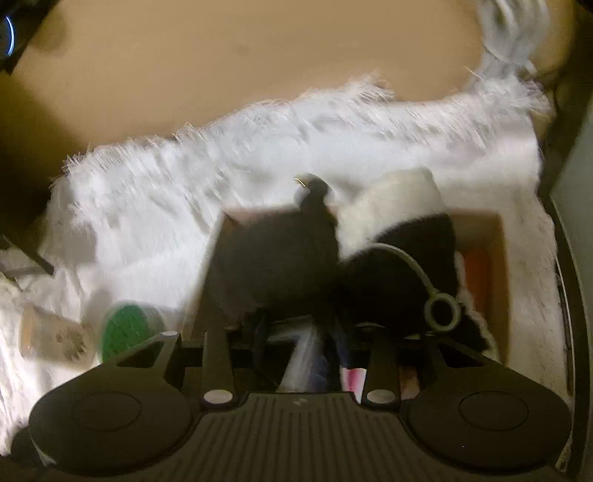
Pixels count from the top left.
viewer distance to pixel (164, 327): 178 millimeters
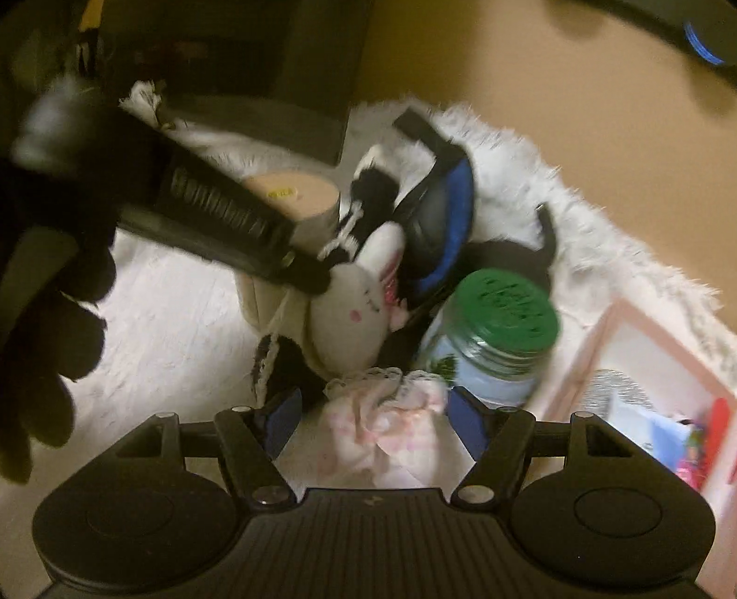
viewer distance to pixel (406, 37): 293 millimeters
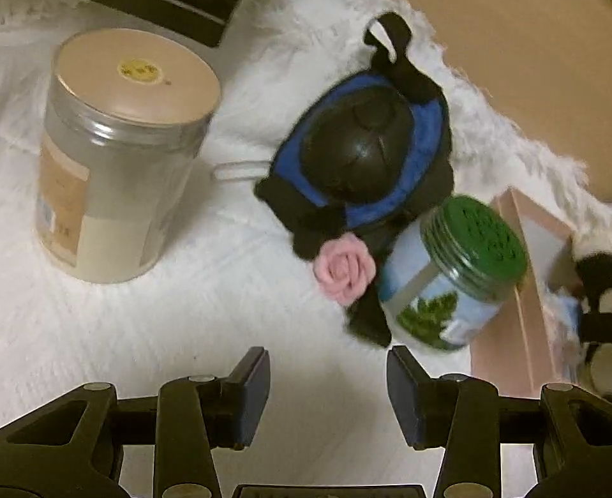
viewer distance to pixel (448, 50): 382 millimeters
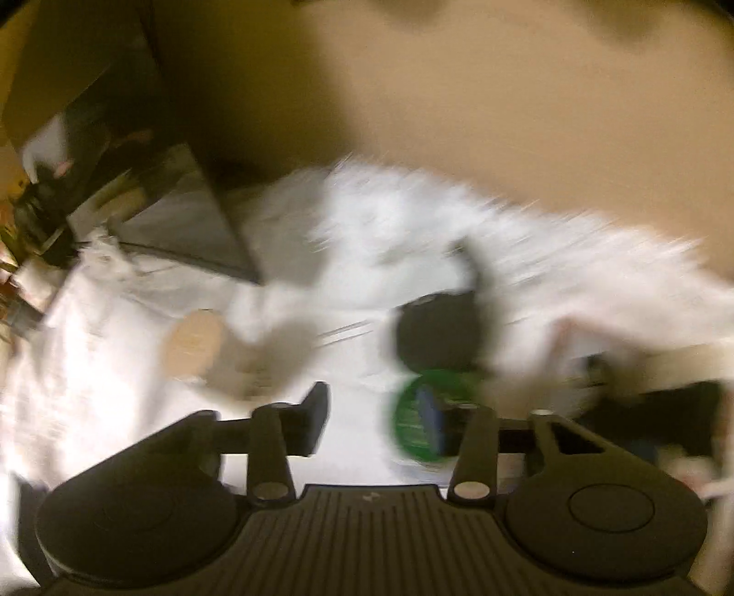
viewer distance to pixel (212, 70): 260 millimeters
